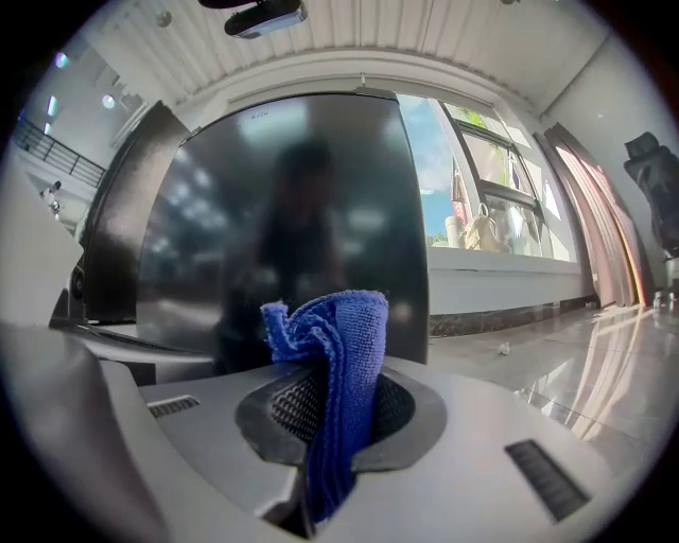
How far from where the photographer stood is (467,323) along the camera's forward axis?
1.972 feet

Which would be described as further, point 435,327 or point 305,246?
point 435,327

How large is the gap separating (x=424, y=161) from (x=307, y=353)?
166.1cm

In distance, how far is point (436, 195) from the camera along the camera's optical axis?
1.130 meters

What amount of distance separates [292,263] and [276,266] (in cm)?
1.5

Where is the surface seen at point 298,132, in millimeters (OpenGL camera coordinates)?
(-49, 156, -139)

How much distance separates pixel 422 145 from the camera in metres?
1.168

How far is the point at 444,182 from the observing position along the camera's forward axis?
1.132 meters

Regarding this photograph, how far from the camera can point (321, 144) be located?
0.138 metres

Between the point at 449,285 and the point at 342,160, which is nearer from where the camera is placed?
the point at 342,160

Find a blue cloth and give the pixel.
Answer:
(340, 340)

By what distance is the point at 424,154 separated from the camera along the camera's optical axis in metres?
1.159

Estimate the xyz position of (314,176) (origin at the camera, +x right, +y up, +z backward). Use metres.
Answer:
(-0.027, 0.092, -0.136)

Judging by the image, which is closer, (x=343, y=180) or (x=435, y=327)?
(x=343, y=180)

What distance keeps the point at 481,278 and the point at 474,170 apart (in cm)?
102.8

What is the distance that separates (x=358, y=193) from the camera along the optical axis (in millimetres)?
137

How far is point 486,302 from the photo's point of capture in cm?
60.6

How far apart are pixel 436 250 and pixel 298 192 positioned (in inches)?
26.07
